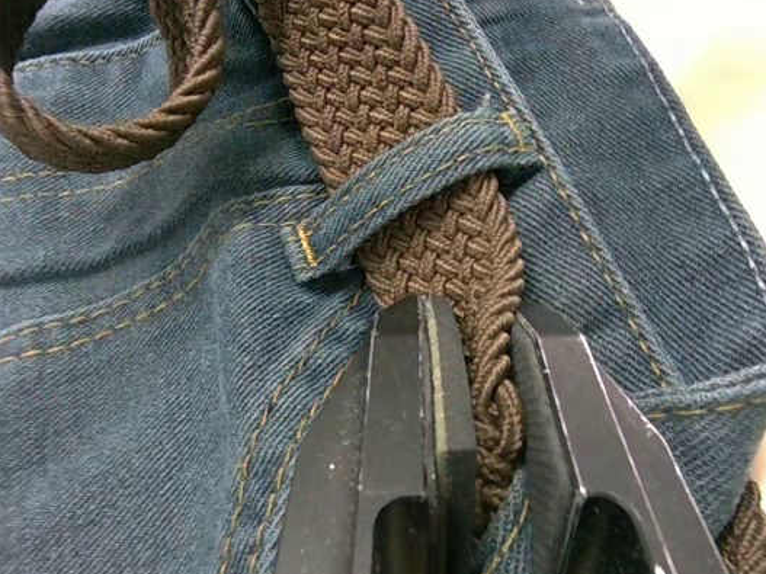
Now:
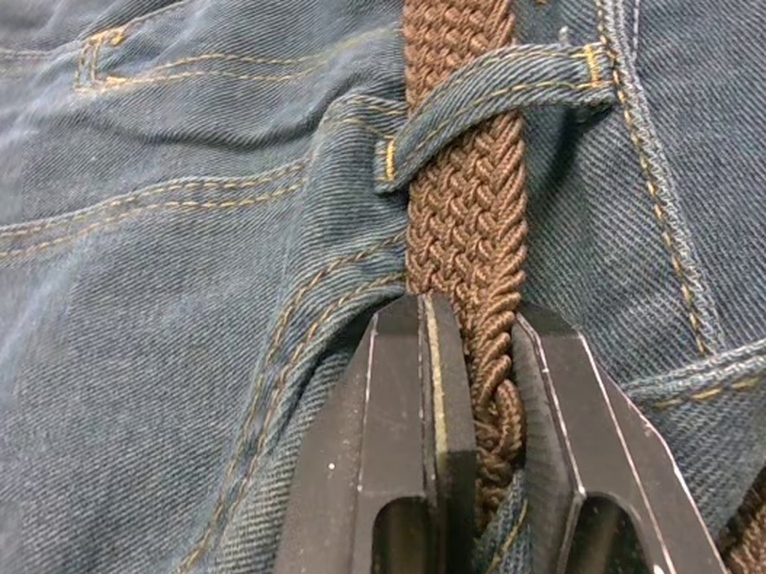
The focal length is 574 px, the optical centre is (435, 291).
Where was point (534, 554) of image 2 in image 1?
on the gripper
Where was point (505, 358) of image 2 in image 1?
moved
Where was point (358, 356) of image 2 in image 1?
on the gripper
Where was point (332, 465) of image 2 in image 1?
on the gripper
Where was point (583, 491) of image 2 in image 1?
on the gripper
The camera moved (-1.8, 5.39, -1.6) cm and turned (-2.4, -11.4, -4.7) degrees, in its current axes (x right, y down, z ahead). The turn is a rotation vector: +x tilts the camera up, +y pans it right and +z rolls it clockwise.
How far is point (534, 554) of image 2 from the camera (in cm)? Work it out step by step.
Match in image 1: it moves with the camera, so can't triangulate
Estimated depth ≈ 7.0 cm
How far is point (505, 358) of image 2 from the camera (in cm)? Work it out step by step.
Match in image 1: it moved, so can't triangulate
Estimated depth ≈ 8.8 cm
